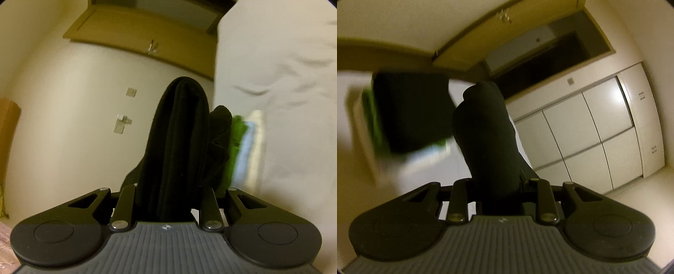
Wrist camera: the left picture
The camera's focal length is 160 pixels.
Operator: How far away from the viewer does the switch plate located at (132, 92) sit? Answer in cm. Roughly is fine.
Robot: 150 cm
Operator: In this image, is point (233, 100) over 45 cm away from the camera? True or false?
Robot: true
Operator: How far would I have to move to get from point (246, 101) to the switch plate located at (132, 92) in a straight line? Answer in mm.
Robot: 1236 mm
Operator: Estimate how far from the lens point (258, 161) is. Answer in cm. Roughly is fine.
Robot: 42 cm
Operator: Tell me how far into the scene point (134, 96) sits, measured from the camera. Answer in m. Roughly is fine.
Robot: 1.50 m
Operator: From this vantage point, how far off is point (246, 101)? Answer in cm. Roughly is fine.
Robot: 52 cm
